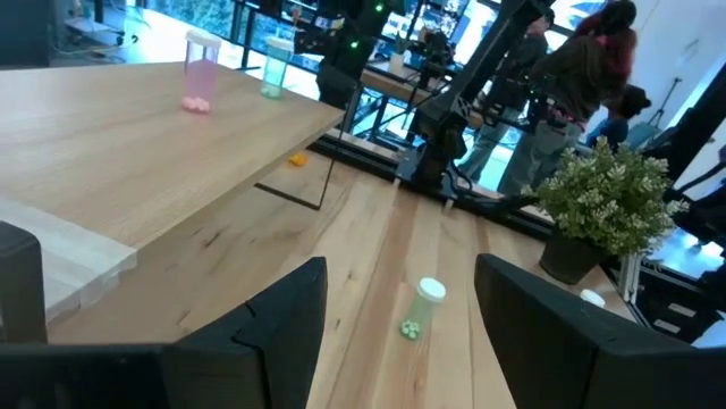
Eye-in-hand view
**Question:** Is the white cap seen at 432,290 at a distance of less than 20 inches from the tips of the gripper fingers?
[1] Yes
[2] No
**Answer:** 1

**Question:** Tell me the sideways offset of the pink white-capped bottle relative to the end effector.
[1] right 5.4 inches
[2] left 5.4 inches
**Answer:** 2

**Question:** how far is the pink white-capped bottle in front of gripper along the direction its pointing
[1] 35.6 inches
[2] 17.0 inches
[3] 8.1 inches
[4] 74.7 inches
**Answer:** 3

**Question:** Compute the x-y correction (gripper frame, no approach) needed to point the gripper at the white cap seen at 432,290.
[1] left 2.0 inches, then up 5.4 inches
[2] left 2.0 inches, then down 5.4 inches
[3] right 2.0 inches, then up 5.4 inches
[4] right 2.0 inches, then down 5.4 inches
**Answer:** 4

